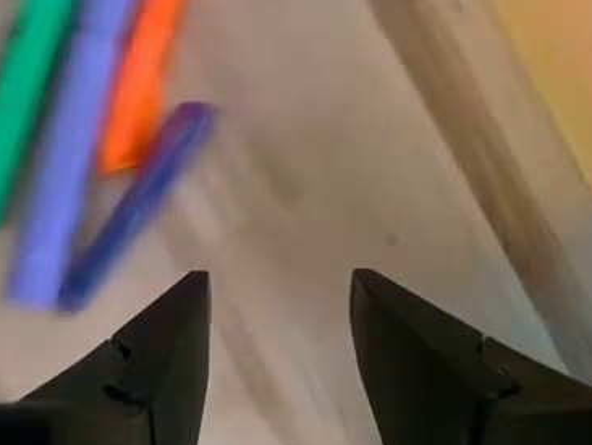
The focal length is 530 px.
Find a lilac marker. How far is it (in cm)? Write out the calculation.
Pixel: (68, 128)
Edges: (45, 118), (102, 132)
Apparent span = √((102 − 45)² + (132 − 118)²) = 59 px
Real span ≈ 1.9 cm
Depth = focal length × real span ÷ apparent span = 530 × 1.9 ÷ 59 = 17.1 cm
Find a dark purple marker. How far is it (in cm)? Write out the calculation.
Pixel: (138, 201)
Edges: (71, 310), (203, 102)
Apparent span = √((203 − 71)² + (310 − 102)²) = 246 px
Real span ≈ 8.4 cm
Depth = focal length × real span ÷ apparent span = 530 × 8.4 ÷ 246 = 18.1 cm
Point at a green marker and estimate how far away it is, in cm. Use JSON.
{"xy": [18, 78], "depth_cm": 16.6}
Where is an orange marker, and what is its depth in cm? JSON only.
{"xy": [149, 46], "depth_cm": 16.8}
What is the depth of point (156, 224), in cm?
18.4
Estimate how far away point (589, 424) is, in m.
0.04
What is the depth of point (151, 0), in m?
0.17
